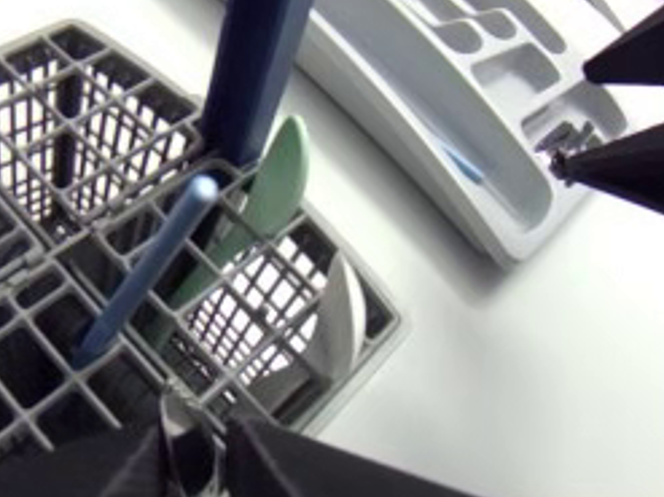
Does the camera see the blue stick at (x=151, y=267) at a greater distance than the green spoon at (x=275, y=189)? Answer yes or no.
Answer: no
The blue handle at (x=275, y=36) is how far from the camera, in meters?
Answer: Depth: 0.131 m.
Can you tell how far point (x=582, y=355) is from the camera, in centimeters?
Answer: 36.4 cm.
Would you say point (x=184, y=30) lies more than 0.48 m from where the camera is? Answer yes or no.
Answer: no
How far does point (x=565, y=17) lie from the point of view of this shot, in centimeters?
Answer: I'd say 67.4 cm.
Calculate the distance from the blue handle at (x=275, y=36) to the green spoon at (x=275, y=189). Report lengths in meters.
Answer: The distance is about 0.041 m.
